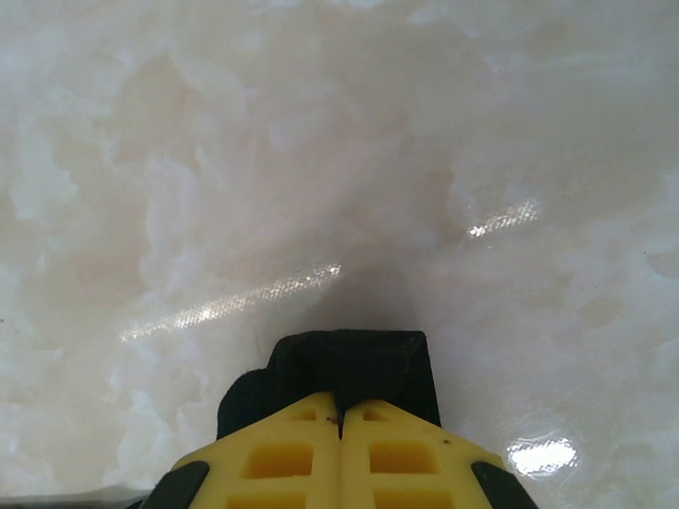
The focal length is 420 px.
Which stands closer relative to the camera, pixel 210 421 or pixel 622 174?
pixel 622 174

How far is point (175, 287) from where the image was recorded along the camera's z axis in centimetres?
14.2

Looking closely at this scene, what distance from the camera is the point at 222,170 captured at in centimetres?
13.1

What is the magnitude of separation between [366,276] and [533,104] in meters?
0.067

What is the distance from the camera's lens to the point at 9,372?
161 mm

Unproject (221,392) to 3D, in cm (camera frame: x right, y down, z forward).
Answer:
(-4.1, 4.7, 14.6)

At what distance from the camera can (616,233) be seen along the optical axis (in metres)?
0.115

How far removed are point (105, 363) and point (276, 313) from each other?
0.070 m

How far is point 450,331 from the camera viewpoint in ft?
0.419

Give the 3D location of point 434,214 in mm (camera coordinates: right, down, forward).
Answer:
(28, -13, 122)

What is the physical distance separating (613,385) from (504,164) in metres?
0.073

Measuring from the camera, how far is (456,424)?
0.132m

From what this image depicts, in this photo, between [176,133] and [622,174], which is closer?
[622,174]

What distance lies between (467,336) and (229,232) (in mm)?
81

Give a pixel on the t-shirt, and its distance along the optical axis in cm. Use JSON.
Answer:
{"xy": [350, 366], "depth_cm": 8.7}

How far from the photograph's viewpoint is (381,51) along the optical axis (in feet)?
0.384

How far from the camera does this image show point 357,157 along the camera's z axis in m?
0.124
